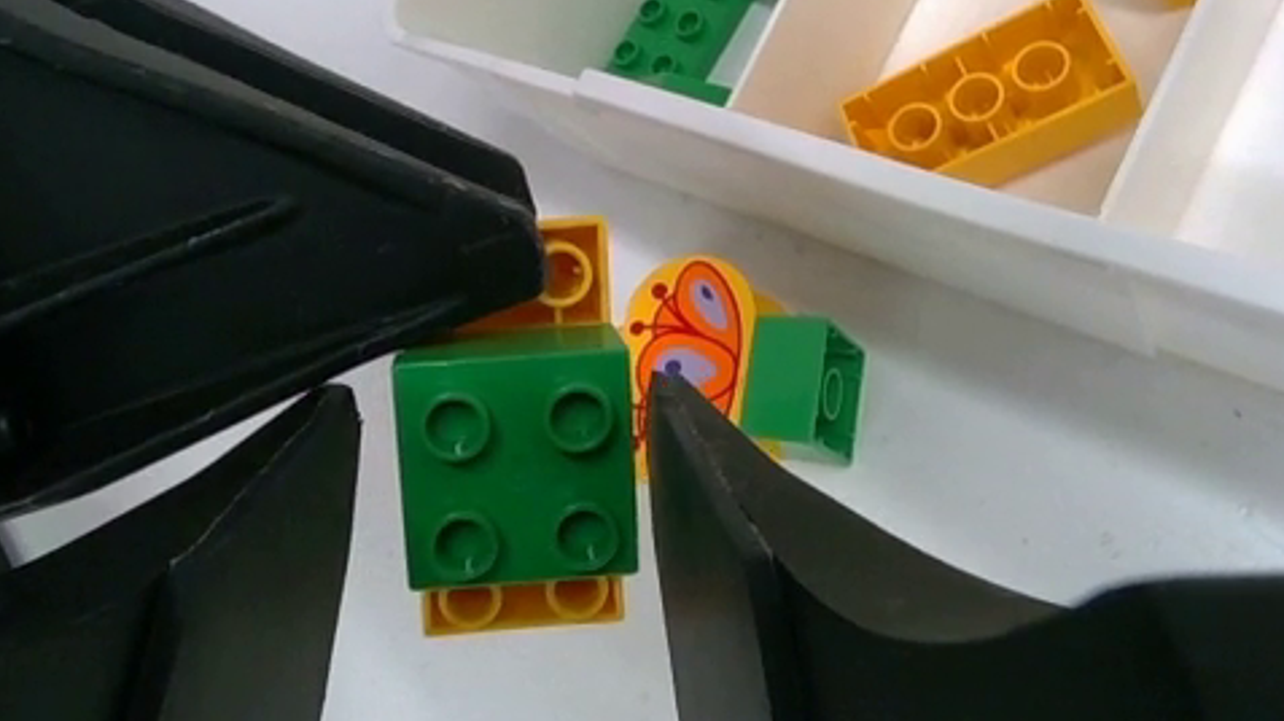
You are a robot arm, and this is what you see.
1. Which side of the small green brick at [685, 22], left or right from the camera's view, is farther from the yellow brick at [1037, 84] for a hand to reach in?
left
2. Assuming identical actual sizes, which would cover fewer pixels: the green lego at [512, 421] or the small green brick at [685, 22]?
the small green brick
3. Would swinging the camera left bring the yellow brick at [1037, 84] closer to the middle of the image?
no
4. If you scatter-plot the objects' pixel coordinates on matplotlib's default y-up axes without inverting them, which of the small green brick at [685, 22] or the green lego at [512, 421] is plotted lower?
the small green brick
